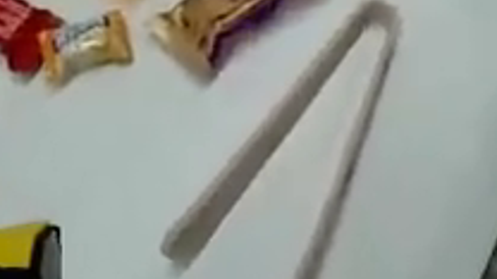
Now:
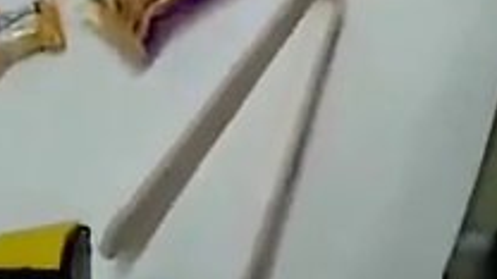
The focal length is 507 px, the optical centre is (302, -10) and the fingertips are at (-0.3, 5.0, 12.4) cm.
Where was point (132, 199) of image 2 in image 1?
[193, 205]
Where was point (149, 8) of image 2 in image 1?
[215, 26]
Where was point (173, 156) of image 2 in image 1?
[232, 166]
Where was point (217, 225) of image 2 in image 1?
[270, 232]
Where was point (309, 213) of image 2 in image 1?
[358, 224]
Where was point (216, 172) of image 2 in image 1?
[271, 183]
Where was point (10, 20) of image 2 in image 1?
[79, 31]
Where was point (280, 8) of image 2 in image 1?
[337, 31]
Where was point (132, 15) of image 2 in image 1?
[199, 32]
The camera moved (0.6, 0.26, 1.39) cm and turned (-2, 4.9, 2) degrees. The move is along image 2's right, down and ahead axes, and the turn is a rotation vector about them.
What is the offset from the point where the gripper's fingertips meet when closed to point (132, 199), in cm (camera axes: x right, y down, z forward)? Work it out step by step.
Match in image 1: (193, 205)
Lens distortion: too large to triangulate
Depth ~ 14.5 cm
Right of the camera ~ -5.4 cm
Down from the camera ~ 6.6 cm
From the fingertips = (right, down, depth) - fingertips = (-5.4, 6.6, 14.5) - (-0.3, 5.0, 12.4) = (-5.1, 1.6, 2.1) cm
Between the fingers? no
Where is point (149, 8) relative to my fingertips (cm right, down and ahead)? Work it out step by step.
Match in image 1: (215, 26)
Lens distortion: too large to triangulate
Depth ~ 19.6 cm
Right of the camera ~ -6.1 cm
Down from the camera ~ 0.7 cm
From the fingertips = (right, down, depth) - fingertips = (-6.1, 0.7, 19.6) - (-0.3, 5.0, 12.4) = (-5.8, -4.3, 7.2) cm
Between the fingers? no
